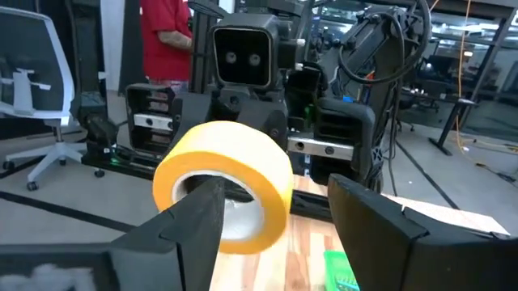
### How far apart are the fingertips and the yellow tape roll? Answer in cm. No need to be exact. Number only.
3

